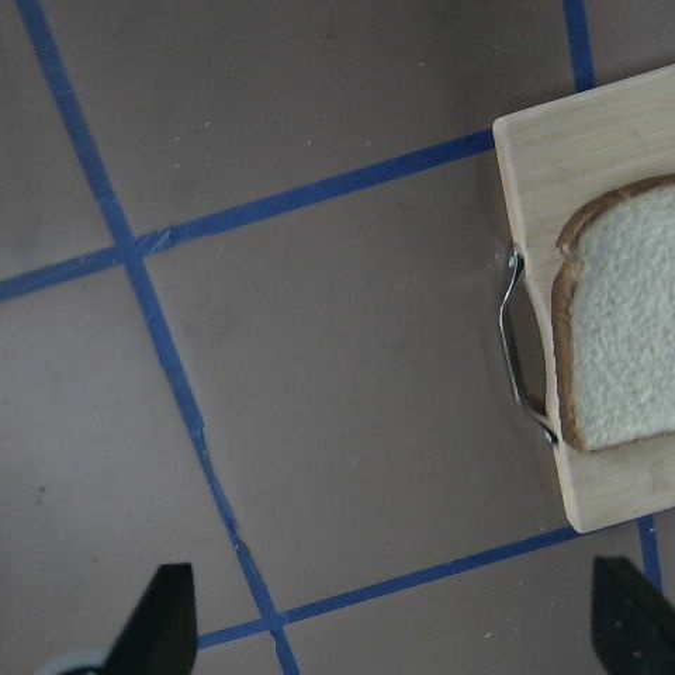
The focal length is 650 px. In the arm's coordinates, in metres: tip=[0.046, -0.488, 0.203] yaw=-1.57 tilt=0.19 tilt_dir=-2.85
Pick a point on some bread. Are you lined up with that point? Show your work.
Bread: at (657, 284)
Going straight down, the gripper lands at: (342, 348)
Gap right in the image ≈ 0.157 m
Gap up in the image ≈ 0.035 m
Image right, in the arm's axes = (cos(yaw), sin(yaw)) = (cos(-1.57), sin(-1.57)) = (0.001, -1.000)
Image up, in the arm's axes = (-sin(yaw), cos(yaw)) = (1.000, 0.001)
Move = gap right × image right + gap up × image up = 0.157 × (0.001, -1.000) + 0.035 × (1.000, 0.001) = (0.035, -0.157) m
New position = tip + move = (0.046, -0.488) + (0.035, -0.157) = (0.081, -0.645) m
Length of the move = √(0.035² + (-0.157)²) = 0.161 m
Lined up (within 0.02 m)? 0.161 ≥ 0.02, so no
